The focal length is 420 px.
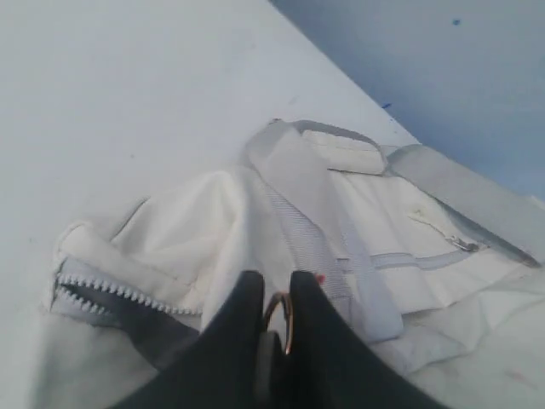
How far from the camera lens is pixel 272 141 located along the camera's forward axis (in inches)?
10.72

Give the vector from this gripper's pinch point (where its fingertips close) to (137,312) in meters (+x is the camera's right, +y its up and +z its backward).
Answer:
(-0.063, -0.026, -0.075)

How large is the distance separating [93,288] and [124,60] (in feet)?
0.471

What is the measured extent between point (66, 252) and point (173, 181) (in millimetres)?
79

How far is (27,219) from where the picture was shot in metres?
0.203

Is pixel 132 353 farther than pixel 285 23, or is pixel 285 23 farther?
pixel 285 23

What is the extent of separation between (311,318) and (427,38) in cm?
36.5

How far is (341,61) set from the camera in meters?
0.439

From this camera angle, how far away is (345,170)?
0.324 m

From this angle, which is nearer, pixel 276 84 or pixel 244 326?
pixel 244 326

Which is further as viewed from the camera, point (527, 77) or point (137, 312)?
point (527, 77)

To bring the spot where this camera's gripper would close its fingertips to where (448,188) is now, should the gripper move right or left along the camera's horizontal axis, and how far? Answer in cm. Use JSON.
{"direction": "right", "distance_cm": 15.0}

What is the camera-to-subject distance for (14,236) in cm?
19.8

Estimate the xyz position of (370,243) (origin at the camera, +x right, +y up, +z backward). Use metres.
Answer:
(0.072, -0.041, -0.301)

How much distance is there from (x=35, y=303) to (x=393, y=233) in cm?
24.0

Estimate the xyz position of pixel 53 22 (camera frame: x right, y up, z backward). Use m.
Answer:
(-0.124, 0.093, -0.240)

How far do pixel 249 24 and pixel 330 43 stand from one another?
120 millimetres

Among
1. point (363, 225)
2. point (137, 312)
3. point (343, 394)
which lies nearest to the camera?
point (343, 394)

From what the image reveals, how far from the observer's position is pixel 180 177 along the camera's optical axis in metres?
0.254

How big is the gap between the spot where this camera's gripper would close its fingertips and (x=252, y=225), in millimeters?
110

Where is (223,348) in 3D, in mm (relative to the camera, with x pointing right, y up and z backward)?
(-9, -30, -77)

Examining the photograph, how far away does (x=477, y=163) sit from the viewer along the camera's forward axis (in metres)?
0.555

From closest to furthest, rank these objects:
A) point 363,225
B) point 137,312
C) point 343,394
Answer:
1. point 343,394
2. point 137,312
3. point 363,225

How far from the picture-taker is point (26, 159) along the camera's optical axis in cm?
21.2

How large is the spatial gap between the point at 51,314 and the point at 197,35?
0.662 ft

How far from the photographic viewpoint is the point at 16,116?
8.50 inches

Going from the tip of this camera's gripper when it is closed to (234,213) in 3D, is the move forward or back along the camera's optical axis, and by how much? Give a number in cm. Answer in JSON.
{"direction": "forward", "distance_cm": 10.5}
